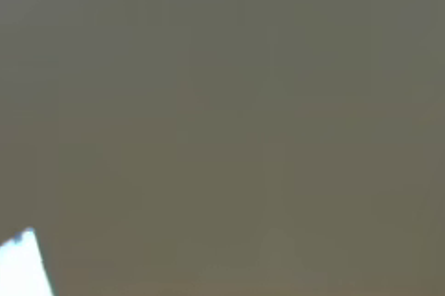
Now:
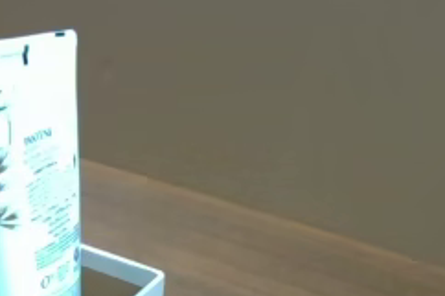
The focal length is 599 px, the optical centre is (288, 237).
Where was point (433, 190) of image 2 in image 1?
[416, 237]
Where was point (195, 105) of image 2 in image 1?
[177, 228]
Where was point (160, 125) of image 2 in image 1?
[152, 255]
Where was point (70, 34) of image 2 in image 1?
[28, 235]
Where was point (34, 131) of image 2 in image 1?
out of view
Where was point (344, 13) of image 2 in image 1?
[282, 108]
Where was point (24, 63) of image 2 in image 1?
out of view
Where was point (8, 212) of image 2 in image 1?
out of view
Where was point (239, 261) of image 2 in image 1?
out of view
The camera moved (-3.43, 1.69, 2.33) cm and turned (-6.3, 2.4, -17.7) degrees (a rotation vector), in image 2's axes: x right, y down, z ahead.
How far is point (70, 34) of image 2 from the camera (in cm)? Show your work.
Match in image 1: (28, 235)
Lens distortion: small
Without the rotation = (28, 235) rotated by (6.3, -2.4, 17.7) degrees = (18, 83)
Parallax in x = 18 - 70 = -52 px
Pixels from centre = 18 - 288 = -270 px
Depth = (focal length * move right - pixels from centre * move ahead) / parallax = (599 * (-3.43) - (-270) * 2.33) / (-52) = (-2054.57 - (-629.1)) / (-52) = -1425.47 / (-52) = 27.4 cm
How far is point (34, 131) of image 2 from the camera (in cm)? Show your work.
Match in image 1: out of view, so can't triangulate
Depth by eye ~ 25.1 cm
